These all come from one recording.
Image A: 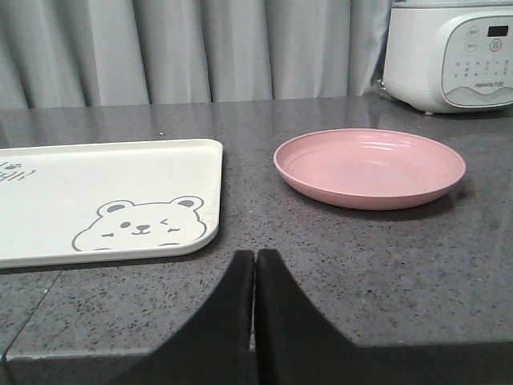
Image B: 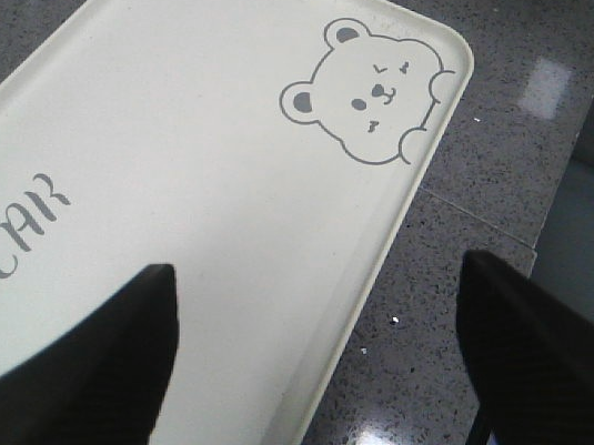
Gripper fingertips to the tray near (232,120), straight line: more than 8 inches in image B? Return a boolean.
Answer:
True
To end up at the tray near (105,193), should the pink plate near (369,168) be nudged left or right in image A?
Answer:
Left.
